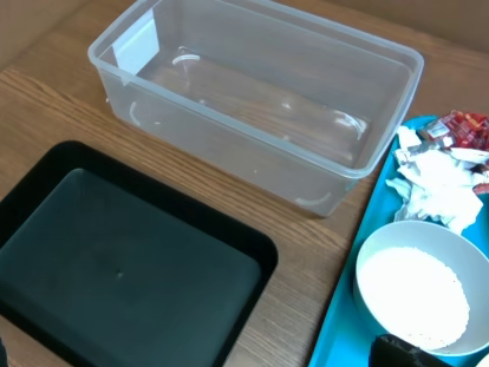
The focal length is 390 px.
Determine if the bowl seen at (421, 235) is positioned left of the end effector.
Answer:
no
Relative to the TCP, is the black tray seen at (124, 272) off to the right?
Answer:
no
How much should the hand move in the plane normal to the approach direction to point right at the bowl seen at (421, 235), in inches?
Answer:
To line the gripper up with the bowl seen at (421, 235) in its own frame, it should move 8.7 in right and 4.1 in down.
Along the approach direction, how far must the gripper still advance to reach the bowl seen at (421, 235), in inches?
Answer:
About 9.6 in, forward only.
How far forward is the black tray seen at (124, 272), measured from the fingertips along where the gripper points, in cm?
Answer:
Still 25.3 cm.
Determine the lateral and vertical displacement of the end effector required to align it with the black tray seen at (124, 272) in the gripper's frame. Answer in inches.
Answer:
Move the gripper 2.5 in left and 6.0 in down.
